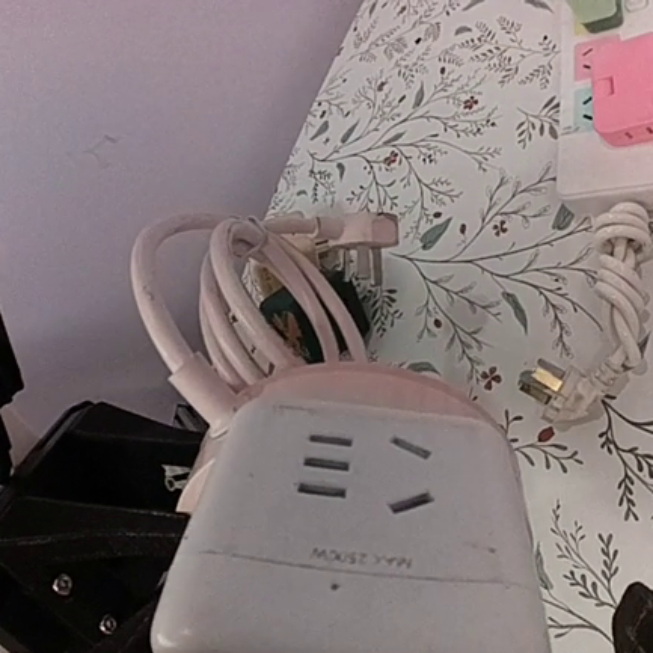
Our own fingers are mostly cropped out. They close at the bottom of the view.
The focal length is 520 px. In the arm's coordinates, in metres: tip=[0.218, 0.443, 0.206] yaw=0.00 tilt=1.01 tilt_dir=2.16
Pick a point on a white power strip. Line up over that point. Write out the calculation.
White power strip: pixel (600, 177)
Spot straight below the gripper: (652, 555)
Offset right in the picture ≈ 0.018 m, after correcting for the viewing angle (in raw pixels, the point is left of the landing spot)
Offset up in the picture ≈ 0.199 m
Picture right, in the arm's axes = (cos(yaw), sin(yaw)) = (cos(0.00), sin(0.00)) = (1.000, 0.000)
Picture up, in the arm's axes = (-sin(yaw), cos(yaw)) = (0.000, 1.000)
Move = offset right × picture right + offset up × picture up = 0.018 × (1.000, 0.000) + 0.199 × (0.000, 1.000) = (0.018, 0.199) m
Target = tip + move = (0.218, 0.443) + (0.018, 0.199) = (0.236, 0.642) m
Length of the move = √(0.018² + 0.199²) = 0.200 m
Lined up to begin with (within 0.02 m)? 0.200 ≥ 0.02, so no
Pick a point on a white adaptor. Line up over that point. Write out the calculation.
White adaptor: pixel (353, 584)
Spot straight below the gripper: (652, 555)
Offset right in the picture ≈ 0.020 m, after correcting for the viewing angle (in raw pixels, the point is left of the landing spot)
Offset up in the picture ≈ 0.011 m, after correcting for the viewing angle (in raw pixels, the point is below the landing spot)
Picture right, in the arm's axes = (cos(yaw), sin(yaw)) = (cos(0.00), sin(0.00)) = (1.000, 0.000)
Picture up, in the arm's axes = (-sin(yaw), cos(yaw)) = (0.000, 1.000)
Move = offset right × picture right + offset up × picture up = 0.020 × (1.000, 0.000) + 0.011 × (0.000, 1.000) = (0.020, 0.011) m
Target = tip + move = (0.218, 0.443) + (0.020, 0.011) = (0.238, 0.454) m
Length of the move = √(0.020² + 0.011²) = 0.023 m
Lined up to begin with (within 0.02 m)? 0.023 ≥ 0.02, so no
